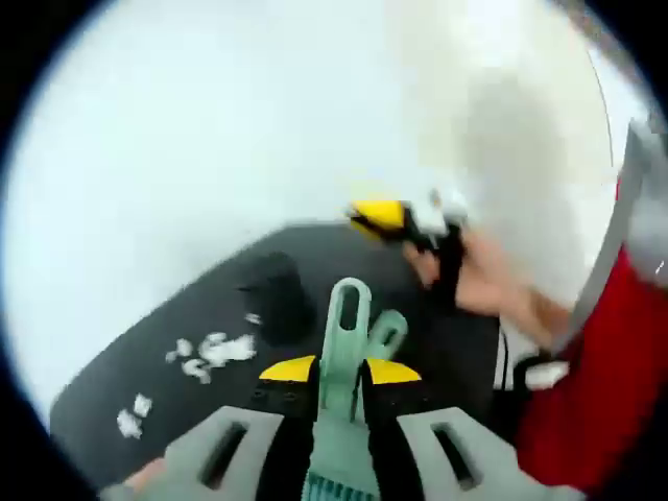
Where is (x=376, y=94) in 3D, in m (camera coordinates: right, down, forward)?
(0.101, -0.446, 0.490)

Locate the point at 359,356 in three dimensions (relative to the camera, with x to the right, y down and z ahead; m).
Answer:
(0.010, 0.052, 0.105)

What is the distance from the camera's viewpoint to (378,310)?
319 mm

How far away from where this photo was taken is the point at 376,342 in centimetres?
23.5

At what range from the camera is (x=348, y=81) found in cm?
50.2

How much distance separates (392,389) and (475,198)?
56.6cm

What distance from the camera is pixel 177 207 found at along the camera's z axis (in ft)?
1.617

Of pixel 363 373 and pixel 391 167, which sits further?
pixel 391 167

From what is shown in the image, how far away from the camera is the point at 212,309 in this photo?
40.0cm

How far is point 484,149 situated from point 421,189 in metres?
0.216

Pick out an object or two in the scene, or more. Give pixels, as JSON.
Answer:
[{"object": "red sleeve", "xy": [586, 396]}, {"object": "black tabletop", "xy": [156, 376]}]

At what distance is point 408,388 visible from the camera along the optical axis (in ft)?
0.243

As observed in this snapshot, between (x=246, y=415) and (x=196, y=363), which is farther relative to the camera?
(x=196, y=363)

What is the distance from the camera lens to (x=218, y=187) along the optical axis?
599 millimetres

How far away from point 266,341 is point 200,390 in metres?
0.128

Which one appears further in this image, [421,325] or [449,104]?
[449,104]

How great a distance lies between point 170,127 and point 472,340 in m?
0.823

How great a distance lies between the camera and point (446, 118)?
0.431 metres
